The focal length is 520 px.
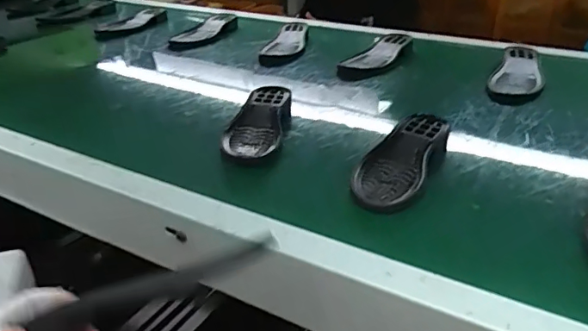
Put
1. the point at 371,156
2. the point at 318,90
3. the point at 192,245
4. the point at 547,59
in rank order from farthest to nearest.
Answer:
the point at 318,90
the point at 547,59
the point at 371,156
the point at 192,245

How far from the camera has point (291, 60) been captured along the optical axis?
3.315 feet

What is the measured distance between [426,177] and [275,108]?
10.17 inches

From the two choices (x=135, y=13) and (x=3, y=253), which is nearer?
(x=3, y=253)

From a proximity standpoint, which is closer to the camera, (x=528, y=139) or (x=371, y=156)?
(x=371, y=156)

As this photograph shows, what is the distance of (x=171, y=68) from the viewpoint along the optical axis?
170.1cm

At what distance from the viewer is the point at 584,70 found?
0.905 metres

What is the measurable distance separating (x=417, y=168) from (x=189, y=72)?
118.0cm

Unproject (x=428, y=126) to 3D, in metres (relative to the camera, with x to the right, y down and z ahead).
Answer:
(0.172, -0.050, 0.676)

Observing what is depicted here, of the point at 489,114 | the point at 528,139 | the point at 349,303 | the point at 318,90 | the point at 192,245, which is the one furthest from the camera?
the point at 318,90

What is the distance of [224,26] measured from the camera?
50.16 inches

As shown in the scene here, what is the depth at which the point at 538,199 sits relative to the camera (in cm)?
56.4

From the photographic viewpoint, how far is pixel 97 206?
1.908 ft

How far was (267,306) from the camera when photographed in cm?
47.1

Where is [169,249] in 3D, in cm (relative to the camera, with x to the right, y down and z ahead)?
(-13.2, 8.9, 55.2)

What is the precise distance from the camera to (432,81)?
3.249ft

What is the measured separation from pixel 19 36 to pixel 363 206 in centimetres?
120.3

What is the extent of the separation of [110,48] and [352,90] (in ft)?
2.011

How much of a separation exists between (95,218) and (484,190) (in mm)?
434

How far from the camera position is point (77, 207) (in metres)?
0.603

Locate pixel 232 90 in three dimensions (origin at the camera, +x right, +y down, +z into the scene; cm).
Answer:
(-19.7, -23.6, 164.6)

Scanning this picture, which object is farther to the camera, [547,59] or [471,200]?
[547,59]

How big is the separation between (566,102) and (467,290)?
51.9cm
